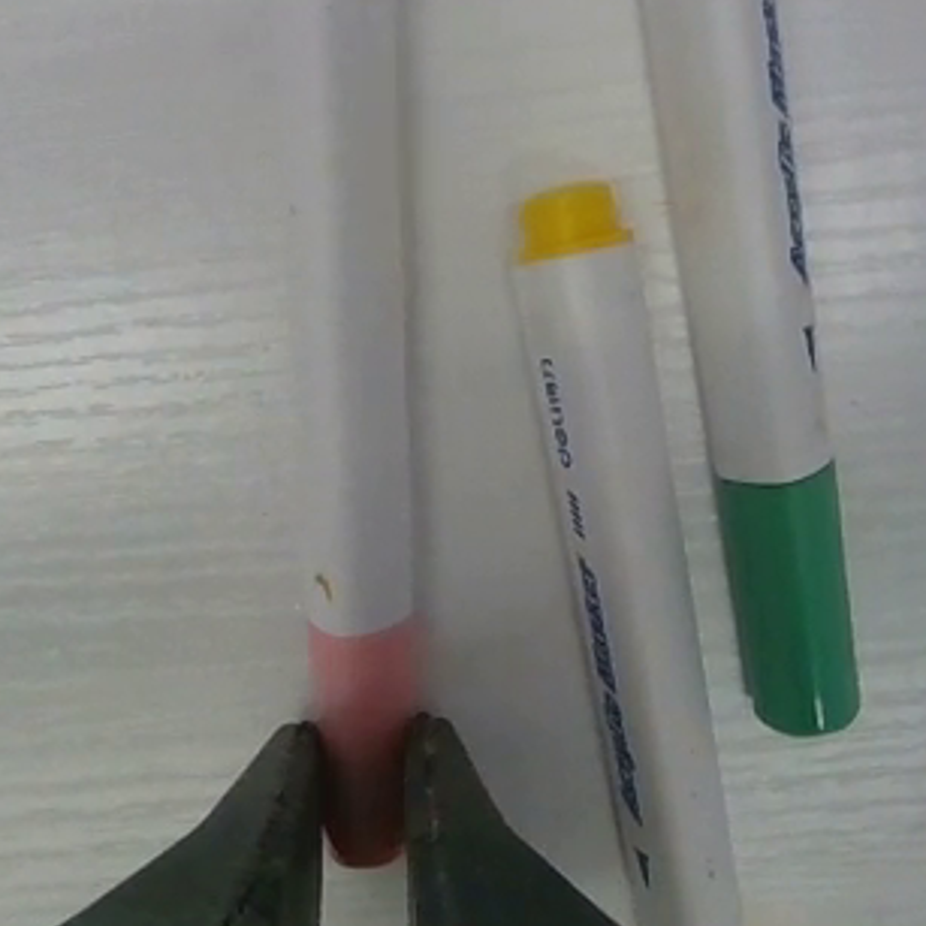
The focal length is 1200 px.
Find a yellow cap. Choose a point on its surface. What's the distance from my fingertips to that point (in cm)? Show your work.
Where the fingertips would meet: pixel (368, 748), depth ≈ 14.9 cm
Yellow cap: pixel (568, 221), depth ≈ 12.7 cm
Ahead = object depth - fingertip depth = 12.7 - 14.9 = -2.2 cm
Right of the fingertips ≈ 2.2 cm
Down from the fingertips ≈ -5.9 cm
Total distance = √(ahead² + right² + down²) = √((-2.2)² + 2.2² + (-5.9)²) = 6.7 cm
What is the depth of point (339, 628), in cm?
13.9
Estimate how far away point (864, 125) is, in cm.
12.3
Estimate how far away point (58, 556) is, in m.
0.147
